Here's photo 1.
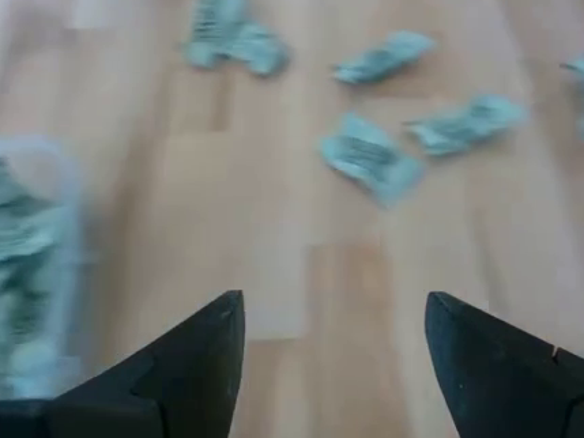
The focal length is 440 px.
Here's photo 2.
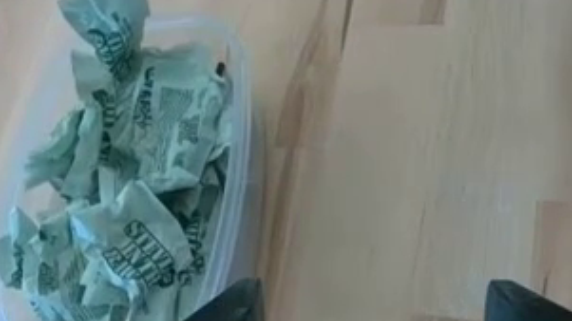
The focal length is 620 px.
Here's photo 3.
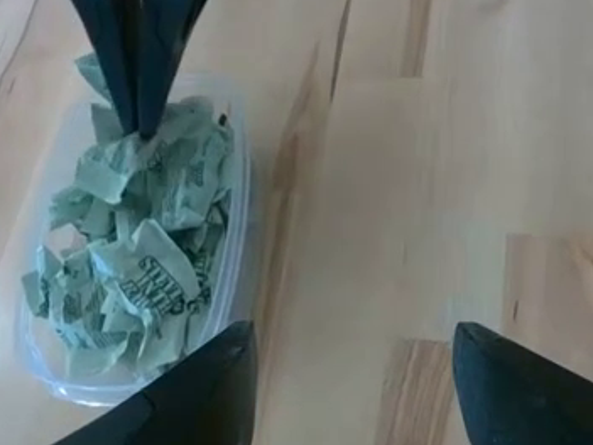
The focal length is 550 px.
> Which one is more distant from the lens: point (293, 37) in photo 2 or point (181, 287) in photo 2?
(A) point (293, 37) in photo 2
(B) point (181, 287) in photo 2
(A) point (293, 37) in photo 2
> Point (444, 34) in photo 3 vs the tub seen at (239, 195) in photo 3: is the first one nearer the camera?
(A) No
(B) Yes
(A) No
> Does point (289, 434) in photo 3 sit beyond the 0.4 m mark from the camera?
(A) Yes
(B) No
(B) No
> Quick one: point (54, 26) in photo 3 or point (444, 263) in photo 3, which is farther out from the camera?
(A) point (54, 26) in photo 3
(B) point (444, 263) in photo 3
(A) point (54, 26) in photo 3
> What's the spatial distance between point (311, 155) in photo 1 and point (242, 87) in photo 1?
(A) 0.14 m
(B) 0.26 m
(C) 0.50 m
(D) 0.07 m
(D) 0.07 m
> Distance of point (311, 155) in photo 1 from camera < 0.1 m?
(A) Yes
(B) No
(B) No
